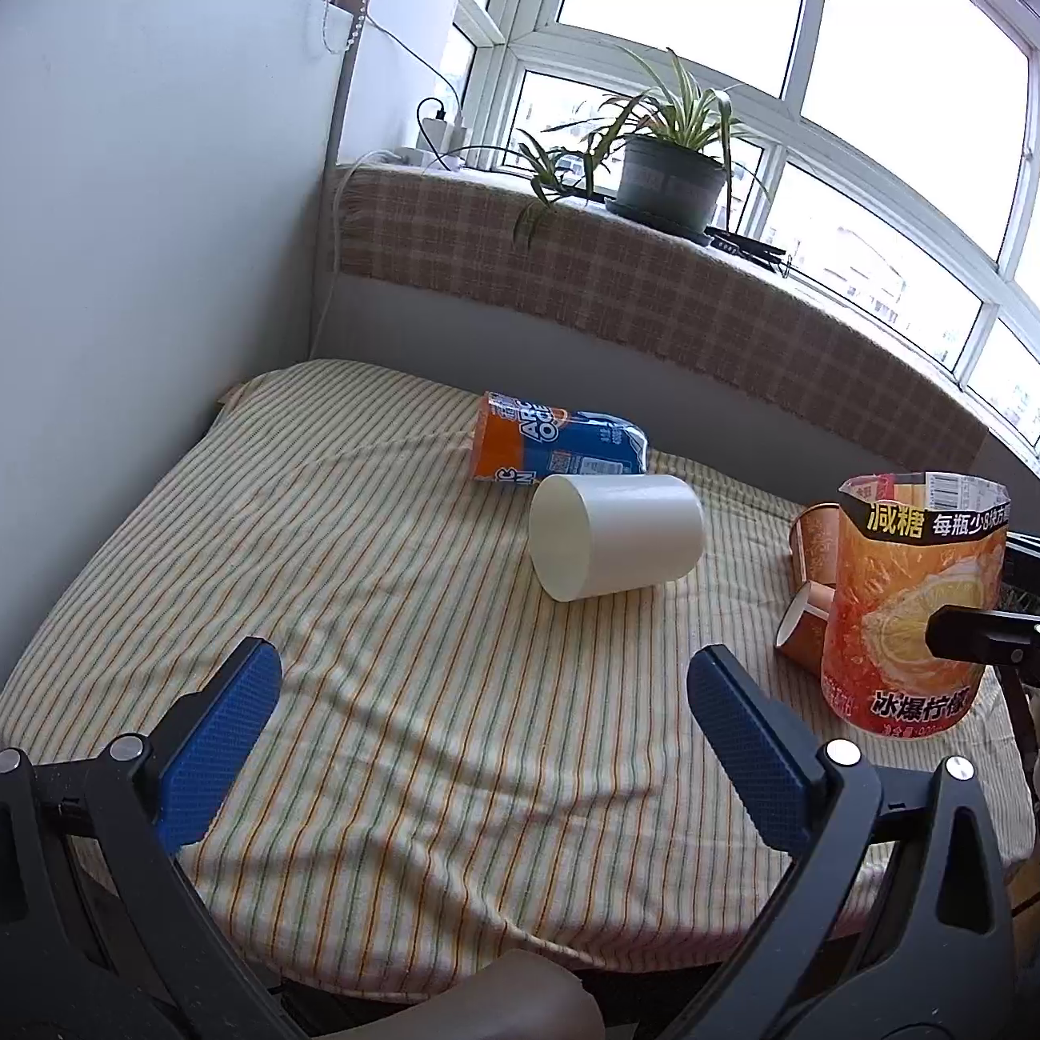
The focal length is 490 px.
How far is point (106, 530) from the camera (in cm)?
30.7
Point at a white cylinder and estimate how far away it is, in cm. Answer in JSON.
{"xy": [604, 536], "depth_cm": 25.0}
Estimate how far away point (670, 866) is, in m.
0.172
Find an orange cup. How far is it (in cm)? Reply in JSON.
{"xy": [799, 637], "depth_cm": 26.0}
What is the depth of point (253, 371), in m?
0.470
